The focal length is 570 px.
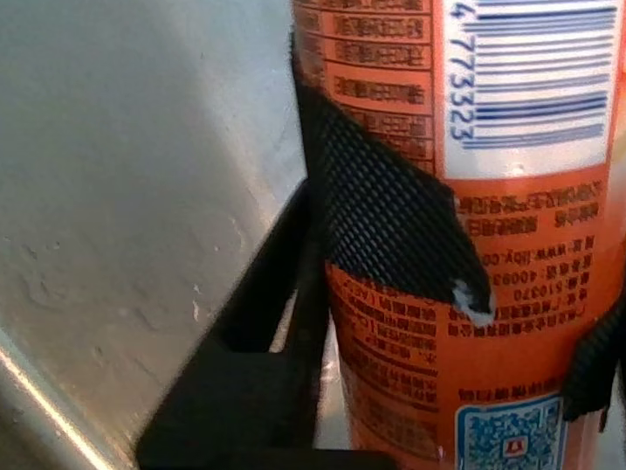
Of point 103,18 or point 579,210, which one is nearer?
point 579,210

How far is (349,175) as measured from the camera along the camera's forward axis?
0.080m

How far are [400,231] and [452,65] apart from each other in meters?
0.024

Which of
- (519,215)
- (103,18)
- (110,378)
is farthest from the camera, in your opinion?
(110,378)

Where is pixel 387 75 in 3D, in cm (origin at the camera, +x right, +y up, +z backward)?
(0.9, 2.0, -7.0)

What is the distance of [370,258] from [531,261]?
23 mm

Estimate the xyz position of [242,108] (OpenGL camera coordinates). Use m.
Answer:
(-0.014, 0.027, -0.122)

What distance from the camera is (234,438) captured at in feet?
0.240

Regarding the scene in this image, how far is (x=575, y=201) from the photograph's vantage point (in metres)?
0.072

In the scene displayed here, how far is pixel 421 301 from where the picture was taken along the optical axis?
81 millimetres

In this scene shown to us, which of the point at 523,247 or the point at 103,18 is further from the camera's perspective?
the point at 103,18

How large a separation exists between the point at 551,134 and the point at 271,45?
65 millimetres

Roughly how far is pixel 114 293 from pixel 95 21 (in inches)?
2.55

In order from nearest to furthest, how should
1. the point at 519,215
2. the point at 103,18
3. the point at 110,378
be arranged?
the point at 519,215, the point at 103,18, the point at 110,378

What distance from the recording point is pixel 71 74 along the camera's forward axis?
0.124 m

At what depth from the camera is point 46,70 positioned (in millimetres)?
124

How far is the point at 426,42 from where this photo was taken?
0.217ft

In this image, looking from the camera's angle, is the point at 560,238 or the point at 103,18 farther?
the point at 103,18

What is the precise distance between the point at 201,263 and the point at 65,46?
54 millimetres

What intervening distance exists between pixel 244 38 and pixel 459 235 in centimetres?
6.5

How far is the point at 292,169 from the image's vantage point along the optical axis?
12.7cm

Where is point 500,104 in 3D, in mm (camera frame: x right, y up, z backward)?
(23, 16, -67)

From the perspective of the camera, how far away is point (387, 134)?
74 mm
